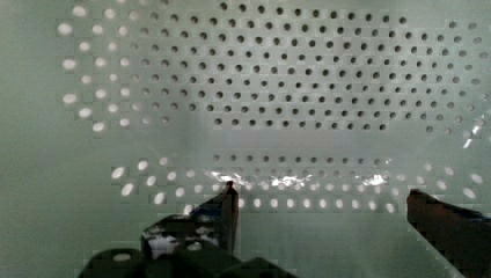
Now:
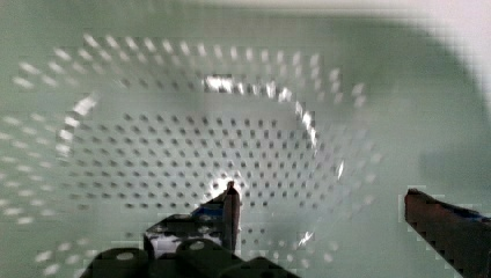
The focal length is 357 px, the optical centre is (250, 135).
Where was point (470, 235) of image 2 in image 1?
on the gripper
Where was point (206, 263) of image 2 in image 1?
on the gripper
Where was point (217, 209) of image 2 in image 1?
on the gripper
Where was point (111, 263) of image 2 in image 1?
on the gripper
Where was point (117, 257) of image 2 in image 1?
on the gripper
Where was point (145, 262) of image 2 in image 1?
on the gripper
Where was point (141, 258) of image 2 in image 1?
on the gripper
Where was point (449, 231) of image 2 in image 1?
on the gripper
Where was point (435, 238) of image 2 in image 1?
on the gripper
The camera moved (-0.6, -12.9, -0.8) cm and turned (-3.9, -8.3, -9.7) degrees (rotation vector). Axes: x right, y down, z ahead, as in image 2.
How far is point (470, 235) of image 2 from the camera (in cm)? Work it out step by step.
Match in image 1: it moves with the camera, so can't triangulate
Depth by eye: about 12.3 cm
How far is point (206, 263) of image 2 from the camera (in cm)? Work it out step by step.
Match in image 1: it moves with the camera, so can't triangulate
Depth by eye: about 9.5 cm
